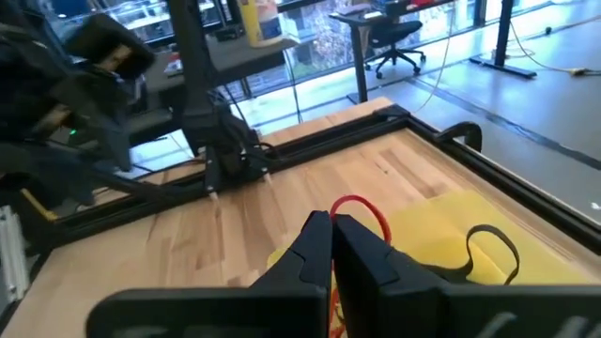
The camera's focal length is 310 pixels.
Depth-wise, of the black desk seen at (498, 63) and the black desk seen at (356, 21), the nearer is the black desk seen at (356, 21).
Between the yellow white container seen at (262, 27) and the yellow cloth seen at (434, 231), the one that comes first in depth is the yellow cloth.
